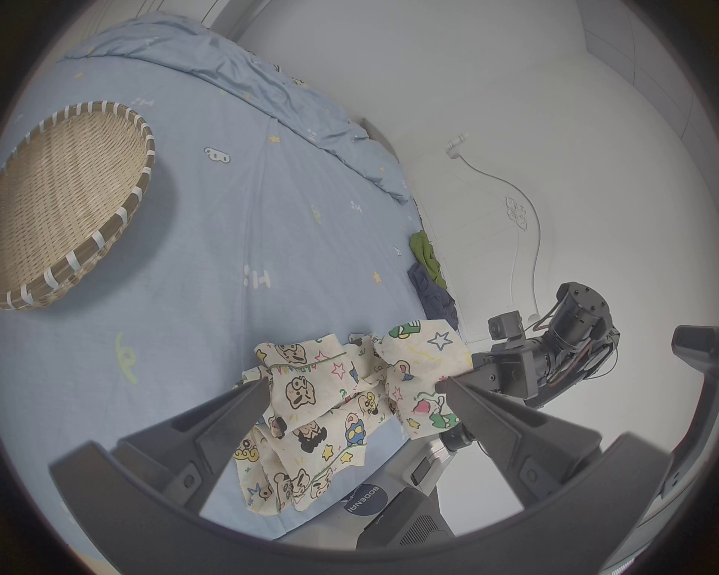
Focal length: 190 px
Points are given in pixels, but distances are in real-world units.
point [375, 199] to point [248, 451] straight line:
31.9 in
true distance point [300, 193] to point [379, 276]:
11.8 in
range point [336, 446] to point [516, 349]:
10.5 in
